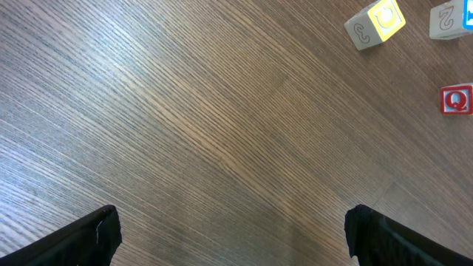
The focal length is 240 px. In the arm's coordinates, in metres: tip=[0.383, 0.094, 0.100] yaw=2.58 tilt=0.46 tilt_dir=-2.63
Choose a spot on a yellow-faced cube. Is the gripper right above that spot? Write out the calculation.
Yellow-faced cube: at (377, 22)
Going straight down, the gripper lands at: (205, 165)
Gap right in the image ≈ 0.141 m
Gap up in the image ≈ 0.123 m
Image right, in the arm's axes = (cos(yaw), sin(yaw)) = (cos(2.58), sin(2.58)) = (-0.846, 0.533)
Image up, in the arm's axes = (-sin(yaw), cos(yaw)) = (-0.533, -0.846)
Move = gap right × image right + gap up × image up = 0.141 × (-0.846, 0.533) + 0.123 × (-0.533, -0.846) = (-0.185, -0.029) m
Target = tip + move = (0.383, 0.094) + (-0.185, -0.029) = (0.198, 0.065) m
Length of the move = √((-0.185)² + (-0.029)²) = 0.187 m
Lined up (within 0.02 m)? 0.187 ≥ 0.02, so no
